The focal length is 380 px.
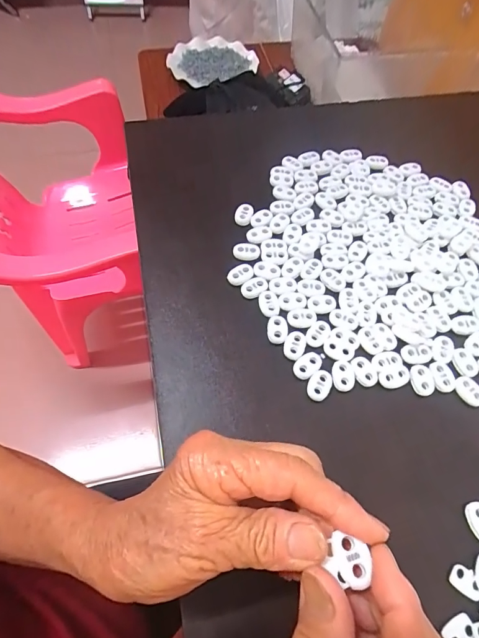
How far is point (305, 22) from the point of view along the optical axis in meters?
0.820

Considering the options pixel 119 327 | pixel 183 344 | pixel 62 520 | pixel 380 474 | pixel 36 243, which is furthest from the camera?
pixel 119 327

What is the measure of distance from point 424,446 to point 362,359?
0.070 m

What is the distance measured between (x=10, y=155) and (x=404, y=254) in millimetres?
1131

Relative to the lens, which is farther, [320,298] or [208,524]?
[320,298]

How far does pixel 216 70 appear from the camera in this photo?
822 millimetres

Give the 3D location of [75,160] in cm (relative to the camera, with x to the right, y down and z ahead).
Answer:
(-46.6, -45.2, 108.5)

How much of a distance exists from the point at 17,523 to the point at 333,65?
28.30 inches

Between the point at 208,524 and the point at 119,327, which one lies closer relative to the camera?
the point at 208,524

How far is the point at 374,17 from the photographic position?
3.136ft

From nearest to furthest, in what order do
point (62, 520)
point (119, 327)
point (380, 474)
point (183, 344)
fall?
point (62, 520) < point (380, 474) < point (183, 344) < point (119, 327)

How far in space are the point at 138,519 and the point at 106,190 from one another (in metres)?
0.983

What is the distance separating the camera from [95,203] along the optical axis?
3.320ft

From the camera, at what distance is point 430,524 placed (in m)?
0.234

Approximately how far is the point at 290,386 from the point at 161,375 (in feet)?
0.303

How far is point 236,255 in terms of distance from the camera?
32.1 centimetres

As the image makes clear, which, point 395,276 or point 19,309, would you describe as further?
point 19,309

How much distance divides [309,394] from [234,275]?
11.0cm

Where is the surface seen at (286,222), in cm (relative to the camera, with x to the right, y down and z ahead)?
(4.2, -8.5, 33.7)

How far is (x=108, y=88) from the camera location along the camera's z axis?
2.818ft

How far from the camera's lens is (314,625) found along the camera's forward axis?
0.480 feet

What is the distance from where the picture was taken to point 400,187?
1.196 ft

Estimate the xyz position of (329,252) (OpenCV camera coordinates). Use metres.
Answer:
(0.076, -0.056, 0.323)
